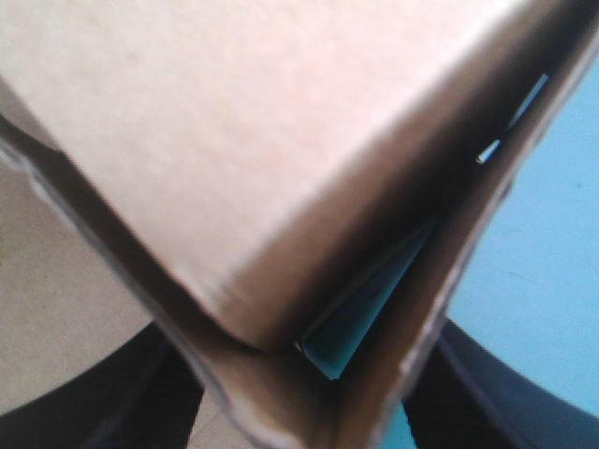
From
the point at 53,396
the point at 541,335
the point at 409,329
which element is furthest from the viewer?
the point at 541,335

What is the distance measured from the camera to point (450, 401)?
84 mm

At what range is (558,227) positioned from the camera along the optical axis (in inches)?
8.87

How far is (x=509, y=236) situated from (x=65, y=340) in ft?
0.77

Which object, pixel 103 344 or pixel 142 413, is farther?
pixel 103 344

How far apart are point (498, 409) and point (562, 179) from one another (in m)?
0.19

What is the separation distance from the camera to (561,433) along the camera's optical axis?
0.208 feet

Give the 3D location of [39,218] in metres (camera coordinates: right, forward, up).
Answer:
(-0.147, 0.266, -0.009)

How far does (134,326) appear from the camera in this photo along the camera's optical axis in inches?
9.59

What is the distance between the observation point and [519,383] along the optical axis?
0.08 metres

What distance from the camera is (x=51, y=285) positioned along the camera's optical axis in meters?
0.26

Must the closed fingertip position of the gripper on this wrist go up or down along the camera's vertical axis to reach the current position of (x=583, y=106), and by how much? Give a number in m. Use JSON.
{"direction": "up", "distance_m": 0.081}

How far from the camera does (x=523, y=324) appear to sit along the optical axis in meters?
0.22

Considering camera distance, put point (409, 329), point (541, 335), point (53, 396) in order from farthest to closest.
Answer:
point (541, 335) > point (409, 329) > point (53, 396)

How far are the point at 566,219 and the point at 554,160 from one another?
3.0cm

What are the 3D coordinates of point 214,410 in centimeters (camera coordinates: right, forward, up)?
(-3.9, 21.8, -9.7)

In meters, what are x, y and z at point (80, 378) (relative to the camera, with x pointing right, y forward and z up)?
(-0.037, 0.079, -0.030)

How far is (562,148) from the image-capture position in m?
0.23

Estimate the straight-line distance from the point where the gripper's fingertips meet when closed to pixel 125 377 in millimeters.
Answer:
54

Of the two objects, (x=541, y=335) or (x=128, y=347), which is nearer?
(x=128, y=347)

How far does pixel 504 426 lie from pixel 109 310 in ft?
0.73

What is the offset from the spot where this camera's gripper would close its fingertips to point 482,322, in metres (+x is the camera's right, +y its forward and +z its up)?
(0.086, 0.100, -0.025)

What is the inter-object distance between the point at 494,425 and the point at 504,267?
0.17 m

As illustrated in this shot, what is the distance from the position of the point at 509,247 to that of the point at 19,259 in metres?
0.26

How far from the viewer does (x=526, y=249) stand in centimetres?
22.6

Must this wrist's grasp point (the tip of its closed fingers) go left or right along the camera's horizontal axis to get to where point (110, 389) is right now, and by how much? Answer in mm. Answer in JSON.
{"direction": "left", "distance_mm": 31}
